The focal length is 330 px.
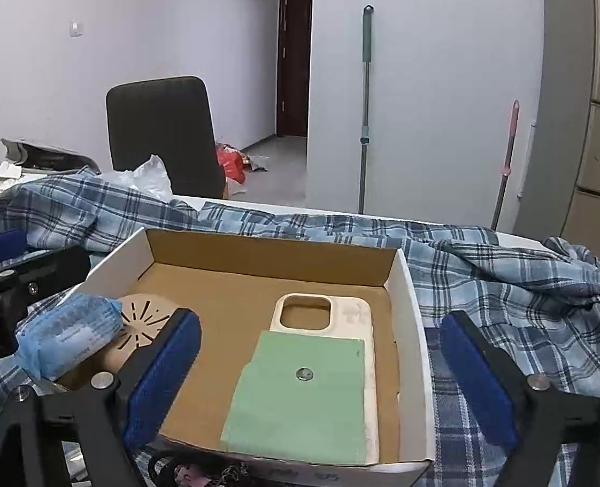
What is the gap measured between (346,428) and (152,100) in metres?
1.041

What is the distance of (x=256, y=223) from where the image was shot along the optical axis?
386 mm

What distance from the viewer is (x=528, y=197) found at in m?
1.070

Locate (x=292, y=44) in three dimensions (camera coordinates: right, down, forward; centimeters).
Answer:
(-12.3, -244.6, 351.8)

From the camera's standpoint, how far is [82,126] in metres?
1.473

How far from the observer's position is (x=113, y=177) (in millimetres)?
364

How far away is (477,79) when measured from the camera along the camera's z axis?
1.013 metres

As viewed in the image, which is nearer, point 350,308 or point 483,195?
point 350,308

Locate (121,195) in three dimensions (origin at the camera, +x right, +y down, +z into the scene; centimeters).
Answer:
(-20.1, -5.0, 32.9)

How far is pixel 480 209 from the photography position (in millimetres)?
1244

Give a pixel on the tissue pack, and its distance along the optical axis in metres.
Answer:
(68,336), 0.154 metres

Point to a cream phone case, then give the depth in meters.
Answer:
(324,315), 0.248 meters

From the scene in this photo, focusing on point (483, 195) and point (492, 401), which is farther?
point (483, 195)

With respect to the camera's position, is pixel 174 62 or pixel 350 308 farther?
pixel 174 62

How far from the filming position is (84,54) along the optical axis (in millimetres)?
1307

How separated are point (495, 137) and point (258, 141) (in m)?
3.094

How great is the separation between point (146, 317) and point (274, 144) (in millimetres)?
3883

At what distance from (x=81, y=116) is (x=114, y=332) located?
6.045 ft

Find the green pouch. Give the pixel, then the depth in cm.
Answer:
(303, 400), 16.4 cm

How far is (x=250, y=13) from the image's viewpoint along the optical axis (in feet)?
9.172
